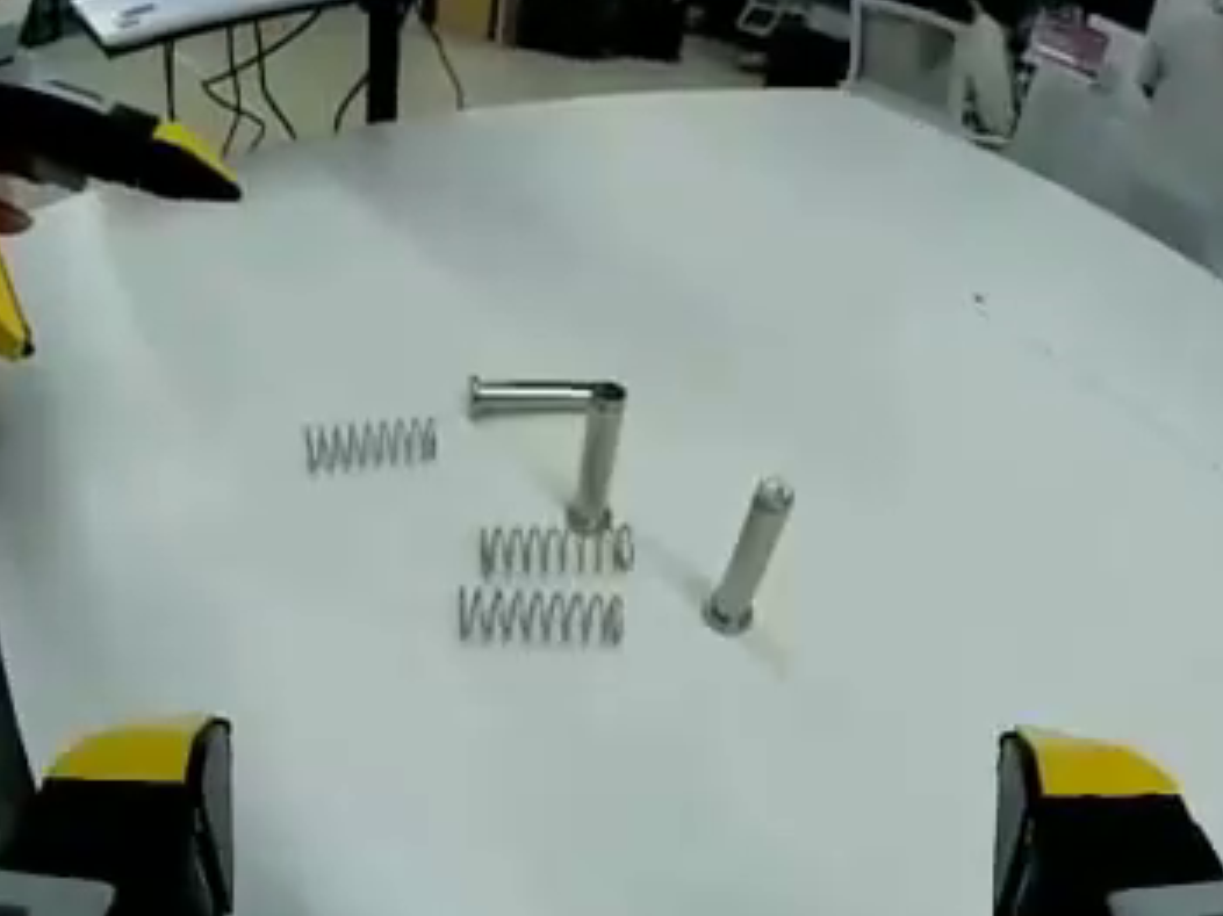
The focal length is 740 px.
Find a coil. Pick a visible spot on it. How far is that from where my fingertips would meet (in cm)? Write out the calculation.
Where the fingertips would meet: at (622, 755), depth ≈ 12.5 cm
Coil: at (513, 552), depth ≈ 25.5 cm
Forward = object depth - fingertip depth = 25.5 - 12.5 = 13.0 cm
Right of the fingertips ≈ -3.4 cm
Down from the fingertips ≈ -1.5 cm
Distance = sqrt(forward^2 + right^2 + down^2) = sqrt(13.0^2 + (-3.4)^2 + (-1.5)^2) = 13.5 cm
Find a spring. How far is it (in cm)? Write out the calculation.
Position in the image: (489, 614)
Edges: (457, 613), (621, 618)
Size in the image = sqrt((621 - 457)^2 + (618 - 613)^2) = 164 px
Real size ≈ 5.4 cm
Distance = focal length * real size / size in the image = 740 * 5.4 / 164 = 24.4 cm
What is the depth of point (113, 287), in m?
0.362
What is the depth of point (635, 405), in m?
0.333
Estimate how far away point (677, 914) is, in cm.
16.0
